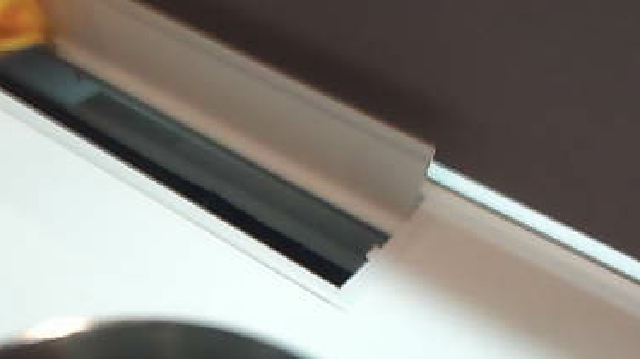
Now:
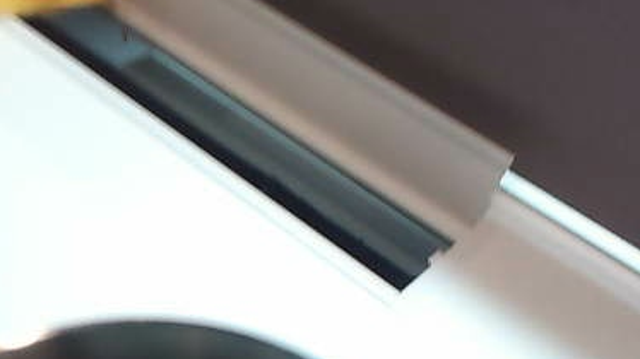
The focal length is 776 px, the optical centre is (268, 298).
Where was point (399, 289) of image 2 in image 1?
[338, 286]
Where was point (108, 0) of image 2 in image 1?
[49, 41]
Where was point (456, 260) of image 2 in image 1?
[394, 254]
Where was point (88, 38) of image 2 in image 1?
[34, 80]
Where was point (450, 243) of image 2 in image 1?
[386, 237]
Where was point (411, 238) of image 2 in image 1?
[348, 236]
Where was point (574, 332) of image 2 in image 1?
[509, 310]
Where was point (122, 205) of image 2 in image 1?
[68, 231]
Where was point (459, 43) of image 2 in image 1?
[375, 48]
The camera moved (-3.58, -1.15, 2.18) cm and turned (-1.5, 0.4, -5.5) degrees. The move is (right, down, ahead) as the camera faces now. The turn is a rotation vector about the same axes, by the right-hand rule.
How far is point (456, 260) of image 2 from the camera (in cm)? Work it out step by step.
In image 1: (394, 254)
Lens distortion: small
Corrected for the turn = (394, 254) rotated by (1.5, -0.4, 5.5) degrees = (393, 246)
Parallax in x = 393 − 456 = -63 px
Pixels from centre = 393 − 268 = 125 px
Depth = (focal length × move right − pixels from centre × move ahead) / parallax = (776 × (-3.58) − 125 × 2.18) / (-63) = (-2778.08 − 272.5) / (-63) = -3050.58 / (-63) = 48.4 cm
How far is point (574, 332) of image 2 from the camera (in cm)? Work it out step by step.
In image 1: (509, 310)
Lens distortion: small
Corrected for the turn = (509, 310) rotated by (1.5, -0.4, 5.5) degrees = (502, 312)
Parallax in x = 502 − 574 = -72 px
Pixels from centre = 502 − 268 = 234 px
Depth = (focal length × move right − pixels from centre × move ahead) / parallax = (776 × (-3.58) − 234 × 2.18) / (-72) = (-2778.08 − 510.12) / (-72) = -3288.2 / (-72) = 45.7 cm
